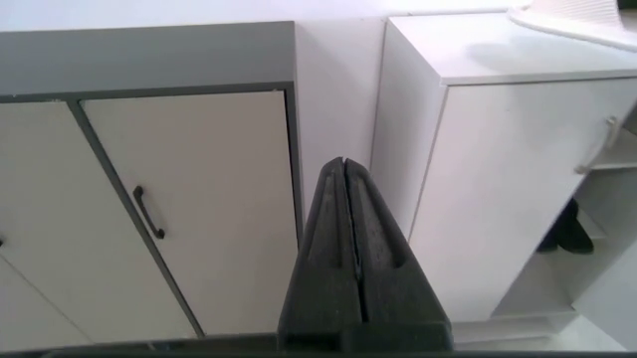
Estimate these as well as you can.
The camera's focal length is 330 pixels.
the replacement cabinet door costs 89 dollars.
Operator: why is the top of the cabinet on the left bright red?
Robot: it's not red, it's grey
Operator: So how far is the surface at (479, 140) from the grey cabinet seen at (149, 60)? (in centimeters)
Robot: 47.6
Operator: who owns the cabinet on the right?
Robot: i can't tell who owns it from the photo.
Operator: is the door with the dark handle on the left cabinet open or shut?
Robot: that door is shut.
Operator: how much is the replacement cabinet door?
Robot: 89 dollars
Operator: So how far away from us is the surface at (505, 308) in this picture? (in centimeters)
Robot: 86.3
